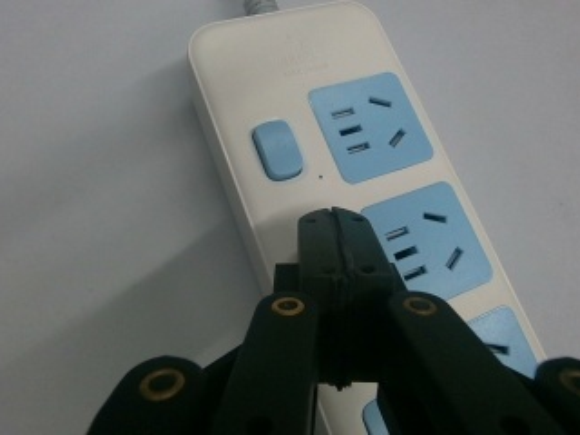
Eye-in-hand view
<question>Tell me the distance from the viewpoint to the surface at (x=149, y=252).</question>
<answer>13.4 centimetres</answer>
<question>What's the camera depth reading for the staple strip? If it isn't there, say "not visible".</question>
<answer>not visible</answer>
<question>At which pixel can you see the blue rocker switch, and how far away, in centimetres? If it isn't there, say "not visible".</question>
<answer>(x=276, y=151), 11.8 centimetres</answer>
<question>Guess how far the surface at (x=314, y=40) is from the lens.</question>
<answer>13.5 centimetres</answer>
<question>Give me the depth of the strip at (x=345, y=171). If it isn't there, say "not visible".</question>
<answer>12.2 centimetres</answer>
